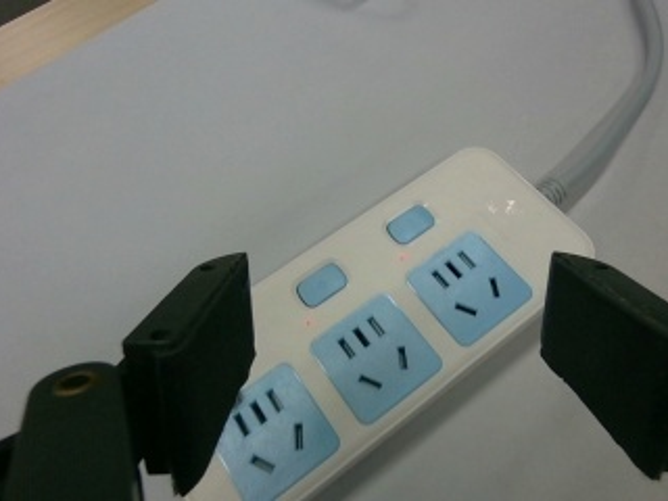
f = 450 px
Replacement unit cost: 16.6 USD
Find the depth of the spot at pixel (564, 103). Answer in a sentence. Looking through the camera, the spot at pixel (564, 103) is about 9.2 inches away.
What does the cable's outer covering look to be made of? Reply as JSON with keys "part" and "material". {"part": "cable covering", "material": "plastic or rubber"}
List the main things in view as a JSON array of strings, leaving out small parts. ["power strip", "power cable", "black gripper fingers", "pale grey surface"]
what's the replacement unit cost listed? The listed replacement unit cost is 16.6 USD.
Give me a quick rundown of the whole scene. A white power strip with light blue socket panels and blue switches lies diagonally on a pale grey surface, with its grey cable running off toward the top right. Black gripper fingers reach in from the left and right sides. A bit of light wood-coloured edge shows in the top left corner.
